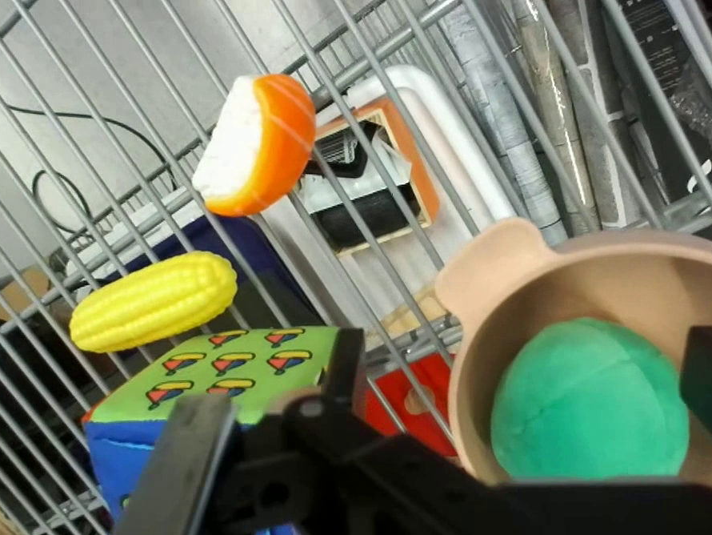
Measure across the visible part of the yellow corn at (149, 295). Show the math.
Physical size ≈ 3.1 cm
Endpoints: (140, 270), (165, 337)
Size in pixels = √((165 - 140)² + (337 - 270)²) = 72 px
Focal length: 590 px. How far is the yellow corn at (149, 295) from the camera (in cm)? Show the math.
Depth = focal length · physical size / size in pixels = 590 · 3.1 / 72 = 25.4 cm
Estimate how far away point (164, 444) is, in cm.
10.0
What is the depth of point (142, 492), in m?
0.089
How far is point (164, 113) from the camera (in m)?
1.053
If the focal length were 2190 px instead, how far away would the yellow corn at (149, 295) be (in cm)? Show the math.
Depth = focal length · physical size / size in pixels = 2190 · 3.1 / 72 = 94.3 cm
